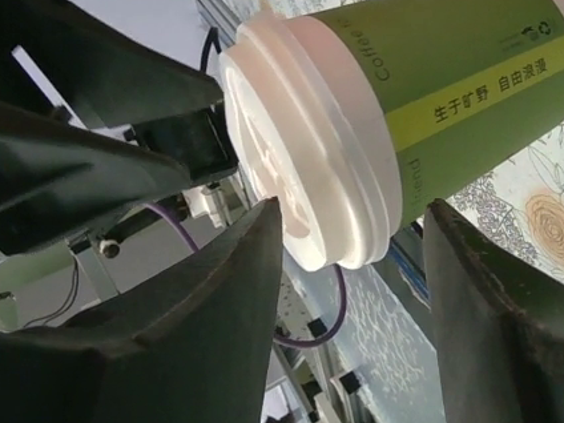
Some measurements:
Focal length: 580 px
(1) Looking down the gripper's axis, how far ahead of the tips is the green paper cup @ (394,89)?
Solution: Around 3.0 centimetres
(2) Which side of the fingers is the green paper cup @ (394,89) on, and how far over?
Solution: 1.1 centimetres to the right
